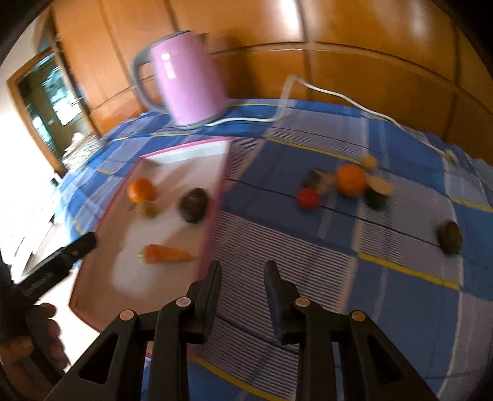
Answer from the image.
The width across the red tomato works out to 2.5 centimetres.
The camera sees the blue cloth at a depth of 16.5 centimetres.
